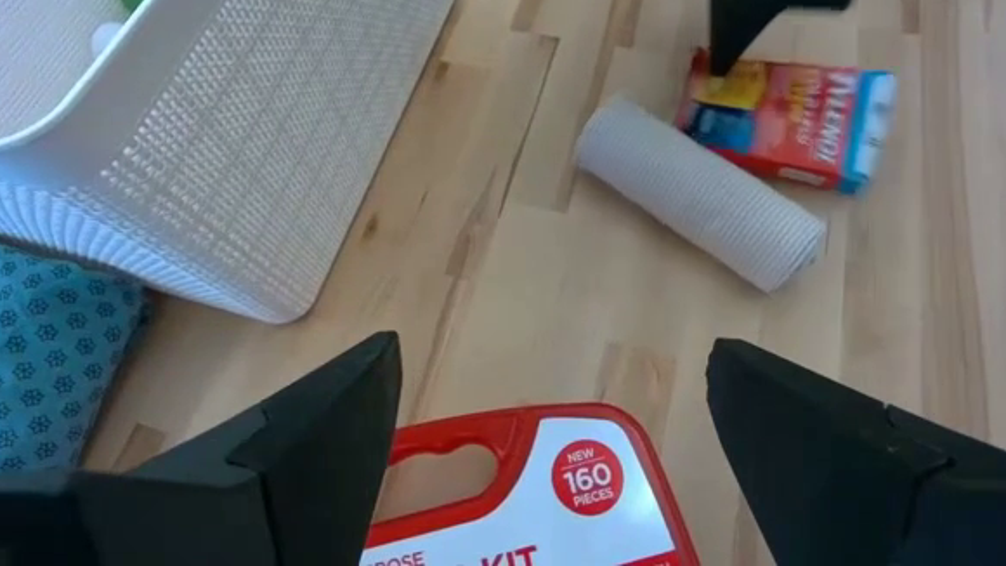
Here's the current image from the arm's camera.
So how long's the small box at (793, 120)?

~0.13 m.

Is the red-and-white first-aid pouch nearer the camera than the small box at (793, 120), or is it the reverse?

The red-and-white first-aid pouch.

